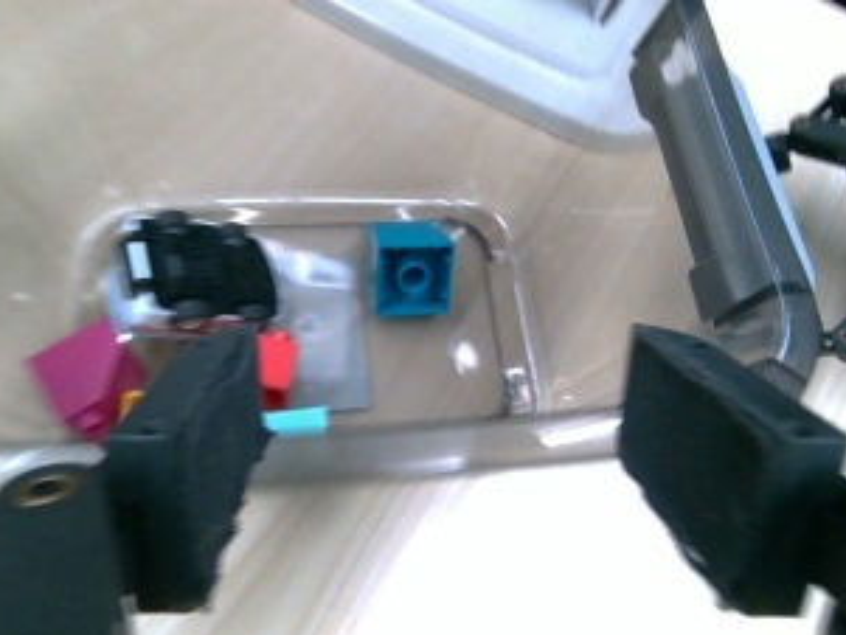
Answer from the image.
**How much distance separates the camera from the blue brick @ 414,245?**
24.8 centimeters

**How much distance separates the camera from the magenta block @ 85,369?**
21.5 centimeters

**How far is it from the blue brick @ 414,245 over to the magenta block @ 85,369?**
13.2 centimeters

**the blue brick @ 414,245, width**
3.2 centimeters

